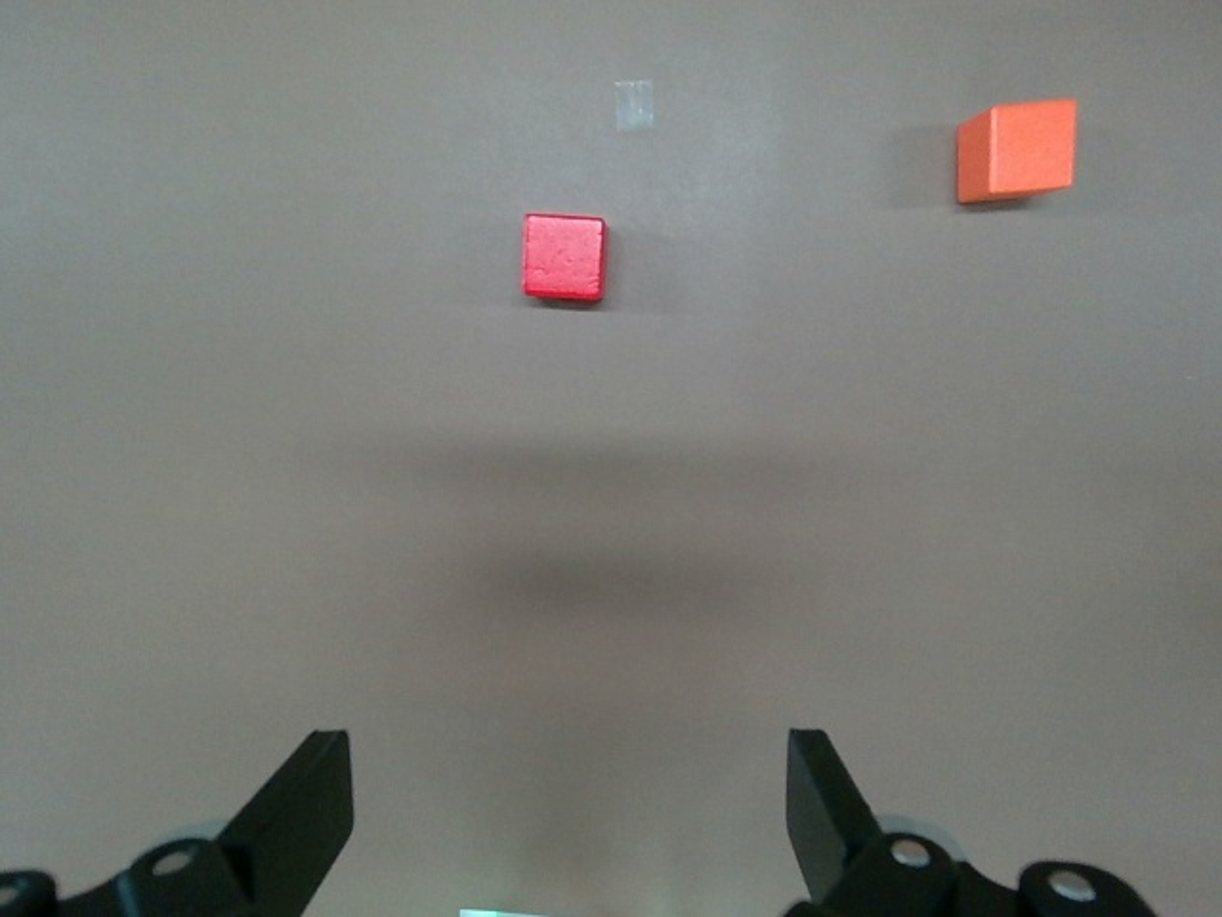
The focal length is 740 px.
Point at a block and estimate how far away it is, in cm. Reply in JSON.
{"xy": [1016, 148], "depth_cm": 43.8}
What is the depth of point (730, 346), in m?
0.51
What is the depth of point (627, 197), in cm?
49.2
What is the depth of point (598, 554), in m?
0.55
